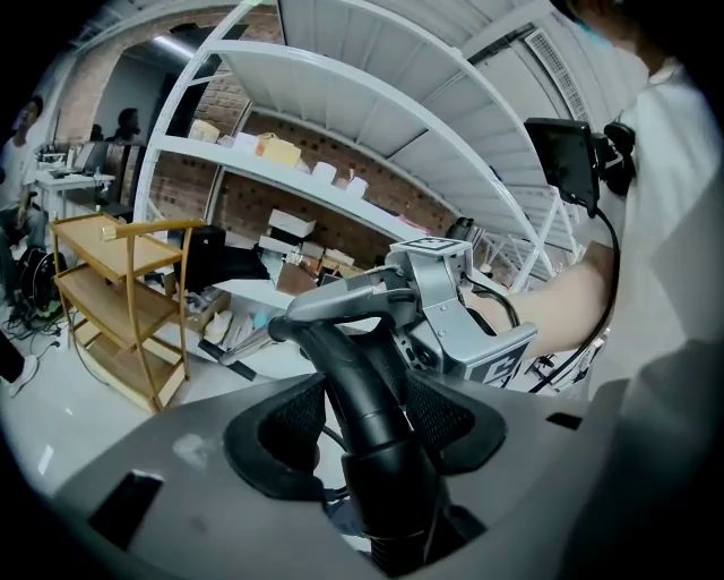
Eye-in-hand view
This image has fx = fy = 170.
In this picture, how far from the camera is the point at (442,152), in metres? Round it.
around 0.61 metres

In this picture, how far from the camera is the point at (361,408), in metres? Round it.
around 0.08 metres

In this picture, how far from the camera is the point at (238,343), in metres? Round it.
around 0.69 metres

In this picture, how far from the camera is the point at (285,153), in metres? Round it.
around 0.45 metres

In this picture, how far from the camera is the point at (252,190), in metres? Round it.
around 0.90 metres

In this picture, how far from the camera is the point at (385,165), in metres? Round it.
around 0.99 metres

